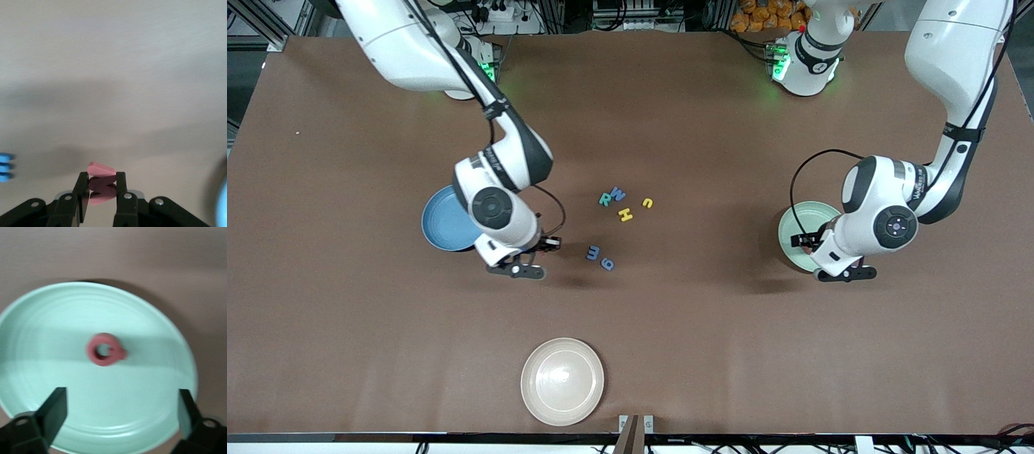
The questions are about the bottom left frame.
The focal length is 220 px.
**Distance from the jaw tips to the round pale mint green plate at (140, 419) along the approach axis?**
About 77 mm

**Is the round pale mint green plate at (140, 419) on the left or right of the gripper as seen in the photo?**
Right

